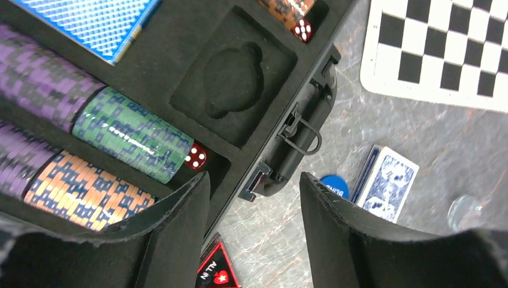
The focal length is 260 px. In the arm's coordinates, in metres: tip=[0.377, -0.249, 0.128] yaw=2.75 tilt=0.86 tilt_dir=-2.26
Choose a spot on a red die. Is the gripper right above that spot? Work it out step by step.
Red die: at (196, 157)
Where the gripper would land: (230, 162)
Gap right in the image ≈ -0.027 m
Gap up in the image ≈ 0.004 m
Image right, in the arm's axes = (cos(yaw), sin(yaw)) = (cos(2.75), sin(2.75)) = (-0.924, 0.382)
Image up, in the arm's axes = (-sin(yaw), cos(yaw)) = (-0.382, -0.924)
Move = gap right · image right + gap up · image up = -0.027 · (-0.924, 0.382) + 0.004 · (-0.382, -0.924) = (0.023, -0.014) m
Goal = tip + move = (0.377, -0.249) + (0.023, -0.014) = (0.400, -0.263) m
Length of the move = √(0.023² + (-0.014)²) = 0.027 m
Lined up (within 0.02 m)? 0.027 ≥ 0.02, so no
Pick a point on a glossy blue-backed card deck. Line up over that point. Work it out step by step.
Glossy blue-backed card deck: at (101, 23)
Where the gripper would land: (230, 162)
Gap right in the image ≈ -0.084 m
Gap up in the image ≈ 0.094 m
Image right, in the arm's axes = (cos(yaw), sin(yaw)) = (cos(2.75), sin(2.75)) = (-0.924, 0.382)
Image up, in the arm's axes = (-sin(yaw), cos(yaw)) = (-0.382, -0.924)
Move = gap right · image right + gap up · image up = -0.084 · (-0.924, 0.382) + 0.094 · (-0.382, -0.924) = (0.042, -0.119) m
Goal = tip + move = (0.377, -0.249) + (0.042, -0.119) = (0.419, -0.368) m
Length of the move = √(0.042² + (-0.119)²) = 0.126 m
Lined up to begin with (within 0.02 m)? 0.126 ≥ 0.02, so no
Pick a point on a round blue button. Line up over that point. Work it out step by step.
Round blue button: at (332, 181)
Where the gripper would land: (230, 162)
Gap right in the image ≈ 0.131 m
Gap up in the image ≈ -0.037 m
Image right, in the arm's axes = (cos(yaw), sin(yaw)) = (cos(2.75), sin(2.75)) = (-0.924, 0.382)
Image up, in the arm's axes = (-sin(yaw), cos(yaw)) = (-0.382, -0.924)
Move = gap right · image right + gap up · image up = 0.131 · (-0.924, 0.382) + (-0.037) · (-0.382, -0.924) = (-0.107, 0.084) m
Goal = tip + move = (0.377, -0.249) + (-0.107, 0.084) = (0.270, -0.165) m
Length of the move = √((-0.107)² + 0.084²) = 0.136 m
Lined up to begin with (within 0.02 m)? 0.136 ≥ 0.02, so no
